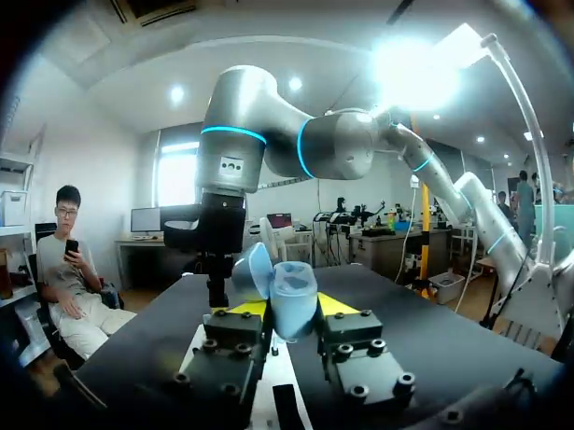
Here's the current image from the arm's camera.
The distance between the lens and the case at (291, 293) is 0.1 m.
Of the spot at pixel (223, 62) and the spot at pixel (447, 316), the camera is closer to the spot at pixel (447, 316).
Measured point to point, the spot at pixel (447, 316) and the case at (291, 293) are 0.4 m apart.
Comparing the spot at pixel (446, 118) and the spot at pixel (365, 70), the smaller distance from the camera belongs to the spot at pixel (365, 70).
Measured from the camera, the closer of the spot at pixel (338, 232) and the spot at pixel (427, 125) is the spot at pixel (338, 232).
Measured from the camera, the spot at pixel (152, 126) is 2.4 m away.
